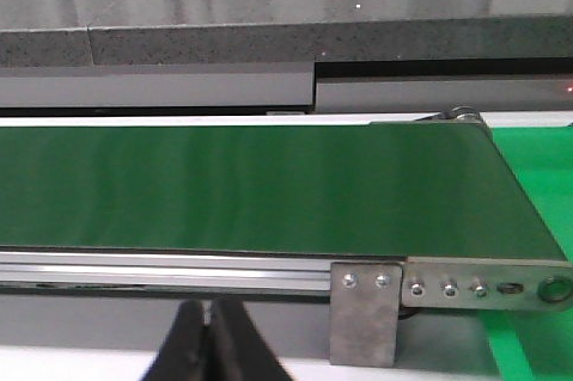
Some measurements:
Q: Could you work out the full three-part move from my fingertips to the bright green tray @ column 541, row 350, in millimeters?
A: right: 177 mm, down: 123 mm, forward: 162 mm
